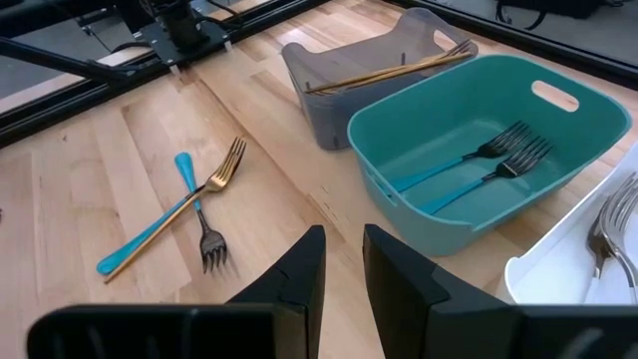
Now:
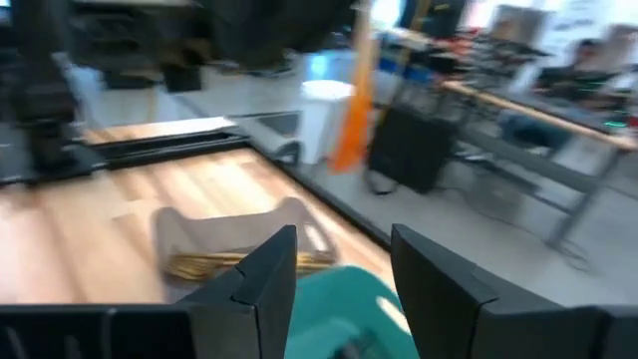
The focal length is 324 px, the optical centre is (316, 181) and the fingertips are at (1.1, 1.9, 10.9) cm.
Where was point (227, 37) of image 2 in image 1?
out of view
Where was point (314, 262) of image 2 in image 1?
[448, 57]
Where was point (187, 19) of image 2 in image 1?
out of view
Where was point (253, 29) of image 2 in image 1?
out of view
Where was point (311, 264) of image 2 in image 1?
[445, 59]
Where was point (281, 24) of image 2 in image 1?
out of view
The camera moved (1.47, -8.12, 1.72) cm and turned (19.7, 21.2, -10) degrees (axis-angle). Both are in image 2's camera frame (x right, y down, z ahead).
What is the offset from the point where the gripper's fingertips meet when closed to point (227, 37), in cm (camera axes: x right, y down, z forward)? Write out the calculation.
Same point in image 1: out of view, so can't triangulate
Depth ≈ 15.3 cm
Right of the camera = (x - centre x) · depth / focal length = (227 - 316) · 15.3 / 324 = -4.2 cm
Down from the camera = (y - centre y) · depth / focal length = (37 - 181) · 15.3 / 324 = -6.8 cm
Offset = (right, down, depth) - fingertips = (-4.2, -6.8, 15.3) - (1.1, 1.9, 10.9) = (-5.3, -8.7, 4.4) cm
Between the fingers? no
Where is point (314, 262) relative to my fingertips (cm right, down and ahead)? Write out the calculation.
Same point in image 1: (448, 57)
Lens distortion: small
With the camera's turn undone = (448, 57) rotated by (-19.7, -21.2, 10) degrees = (325, 191)
Shift in y = 191 - 262 = -71 px
Pixels from centre = 191 - 181 = 10 px
Depth = (focal length · move down - pixels from centre · move ahead) / shift = (324 · (-8.12) - 10 · 1.72) / (-71) = (-2630.88 - 17.2) / (-71) = -2648.08 / (-71) = 37.3 cm
Right of the camera = (x - centre x) · depth / focal length = (314 - 316) · 37.3 / 324 = -0.2 cm
Down from the camera = (y - centre y) · depth / focal length = (262 - 181) · 37.3 / 324 = 9.3 cm
Offset = (right, down, depth) - fingertips = (-0.2, 9.3, 37.3) - (1.1, 1.9, 10.9) = (-1.3, 7.4, 26.4) cm
Between the fingers? no
